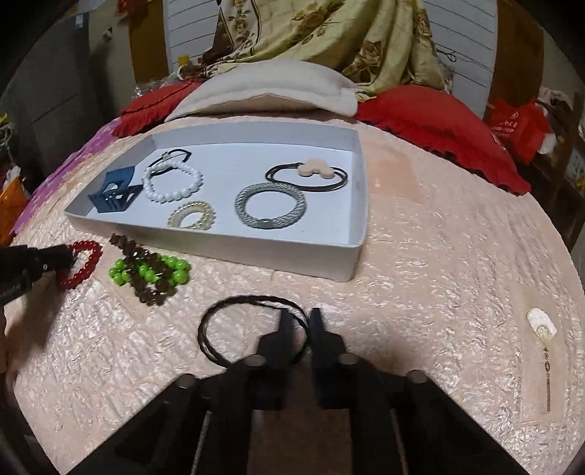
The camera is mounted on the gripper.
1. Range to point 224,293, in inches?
The camera is 5.4 in from point 224,293.
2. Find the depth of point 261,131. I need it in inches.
Roughly 10.5 in from the viewpoint.
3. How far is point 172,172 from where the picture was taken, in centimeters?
The camera is 24.1 cm from point 172,172.
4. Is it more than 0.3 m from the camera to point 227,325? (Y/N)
N
